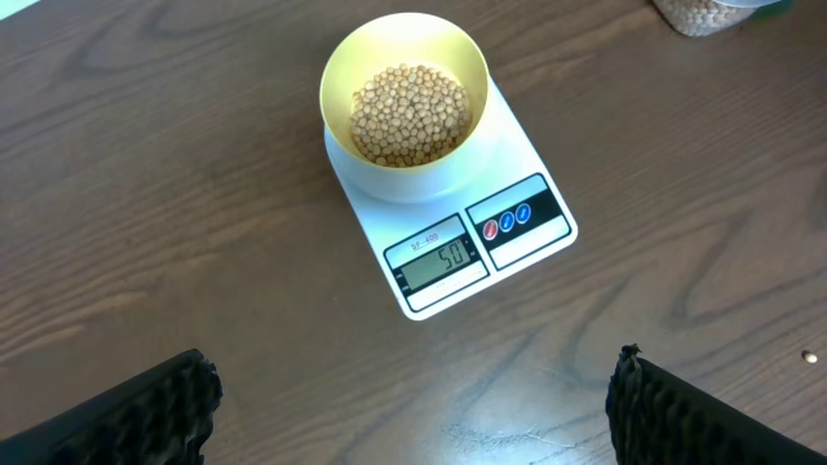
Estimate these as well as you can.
The white scale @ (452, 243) right of the gripper?
Answer:
Yes
how far in front of the tool tip is the white scale, along the approach
Answer in a sentence.
Answer:
In the pointing direction, the distance still to close between the jaws and the white scale is 0.221 m.
Work out how far the gripper fingertips are from the smooth pale yellow bowl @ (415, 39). Answer in a sentence.
Answer:
From the end effector fingertips to the smooth pale yellow bowl it is 0.284 m.
